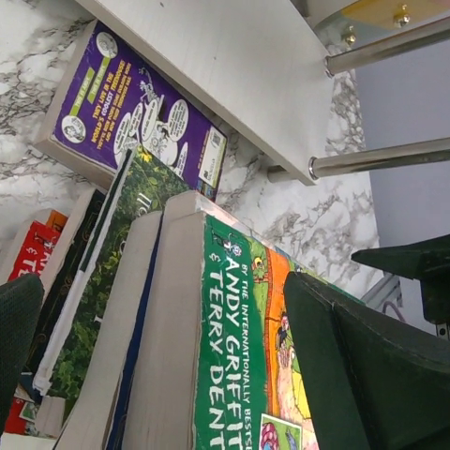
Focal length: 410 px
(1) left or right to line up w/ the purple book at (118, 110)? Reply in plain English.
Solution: Confirmed: left.
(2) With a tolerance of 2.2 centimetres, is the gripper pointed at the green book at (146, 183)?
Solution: No.
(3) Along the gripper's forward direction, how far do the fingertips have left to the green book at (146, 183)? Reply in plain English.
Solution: Approximately 10.4 centimetres.
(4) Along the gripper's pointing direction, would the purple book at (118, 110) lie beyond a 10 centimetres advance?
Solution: Yes.
